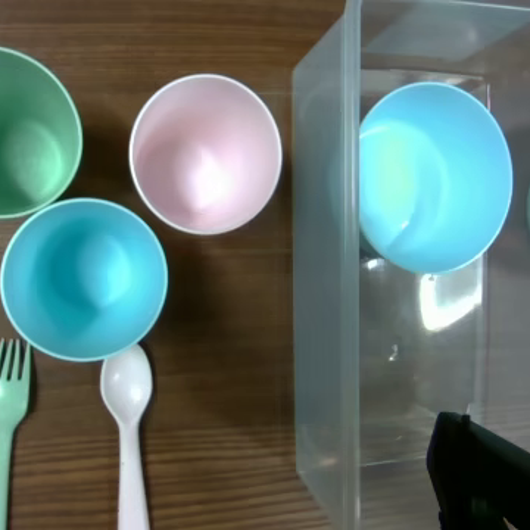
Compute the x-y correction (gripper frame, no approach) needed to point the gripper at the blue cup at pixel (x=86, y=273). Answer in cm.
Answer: Move 7.3 cm to the left and 6.4 cm down.
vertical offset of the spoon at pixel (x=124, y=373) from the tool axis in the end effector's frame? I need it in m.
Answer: In the gripper's frame, the vertical correction needed to align with the spoon at pixel (x=124, y=373) is 0.124 m down.
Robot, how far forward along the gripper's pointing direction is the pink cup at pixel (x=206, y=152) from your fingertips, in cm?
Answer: 24.1 cm or so.
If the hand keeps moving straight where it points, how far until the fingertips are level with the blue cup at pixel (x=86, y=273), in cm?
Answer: Roughly 19.7 cm.
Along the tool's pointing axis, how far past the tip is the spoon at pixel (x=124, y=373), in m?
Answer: About 0.174 m along the axis.
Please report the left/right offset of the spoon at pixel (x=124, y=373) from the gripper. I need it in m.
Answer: Probably 0.050 m to the left.
